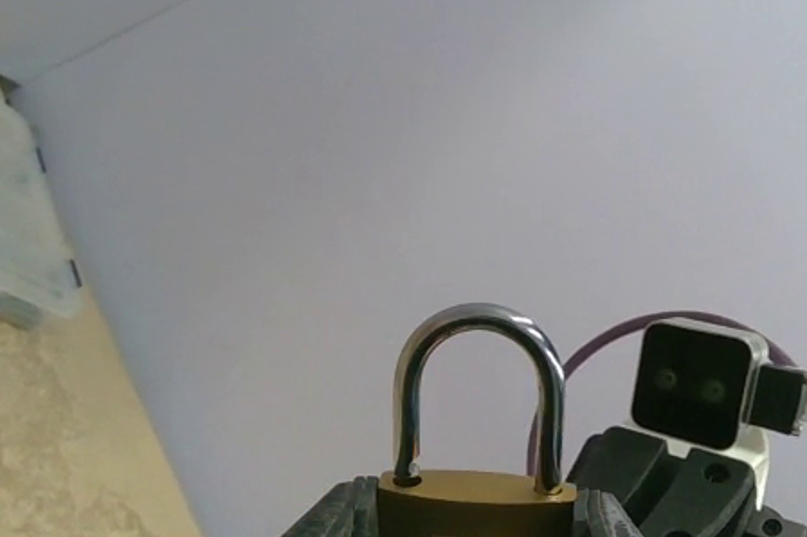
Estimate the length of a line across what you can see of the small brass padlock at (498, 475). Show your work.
Physical span ≈ 3.2 cm
Edge pixels: (384, 475), (561, 475)
Apparent span = 561 - 384 = 177 px
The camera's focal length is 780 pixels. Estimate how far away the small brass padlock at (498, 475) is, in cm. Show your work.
Depth = focal length · physical span / apparent span = 780 · 3.2 / 177 = 14.1 cm
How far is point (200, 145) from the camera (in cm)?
78.0
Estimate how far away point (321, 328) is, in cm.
75.4
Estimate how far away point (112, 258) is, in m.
0.778
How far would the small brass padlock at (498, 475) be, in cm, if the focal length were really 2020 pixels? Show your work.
Depth = focal length · physical span / apparent span = 2020 · 3.2 / 177 = 36.5 cm
